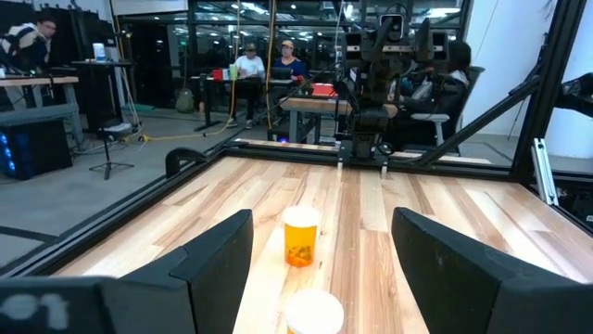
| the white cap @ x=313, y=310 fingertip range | 15 cm |
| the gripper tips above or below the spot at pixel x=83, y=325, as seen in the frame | above |
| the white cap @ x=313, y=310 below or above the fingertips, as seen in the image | below |
